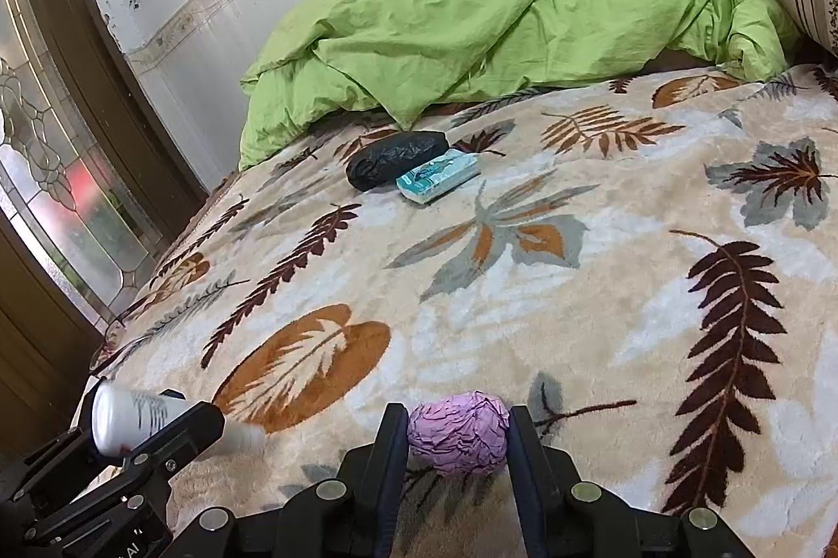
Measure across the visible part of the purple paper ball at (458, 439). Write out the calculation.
Real span ≈ 2.5 cm
Opposite edges: (457, 395), (459, 473)
Span in the image = sqrt((459 - 457)^2 + (473 - 395)^2) = 78 px
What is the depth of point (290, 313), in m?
0.318
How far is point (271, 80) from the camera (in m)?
0.638
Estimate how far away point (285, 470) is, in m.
0.202
